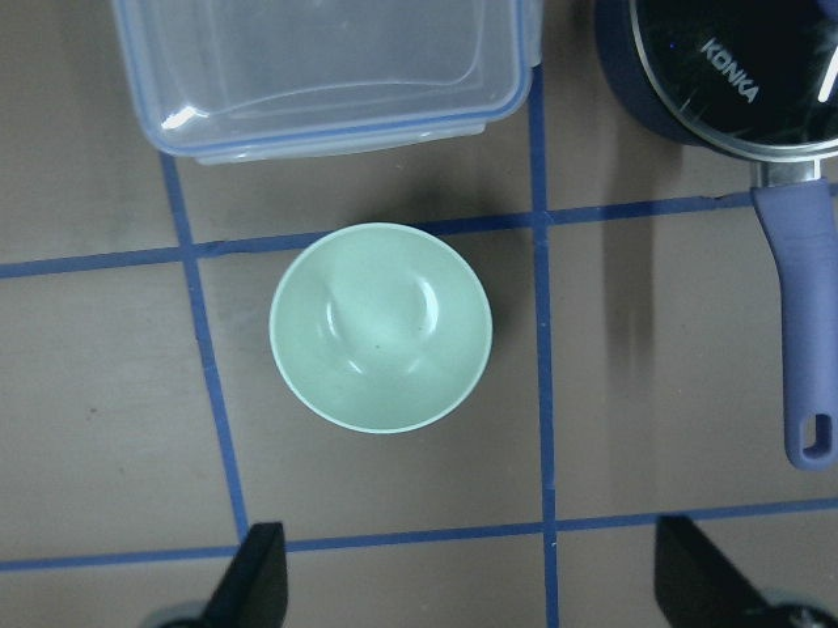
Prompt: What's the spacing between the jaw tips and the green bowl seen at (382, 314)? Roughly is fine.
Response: roughly 27 centimeters

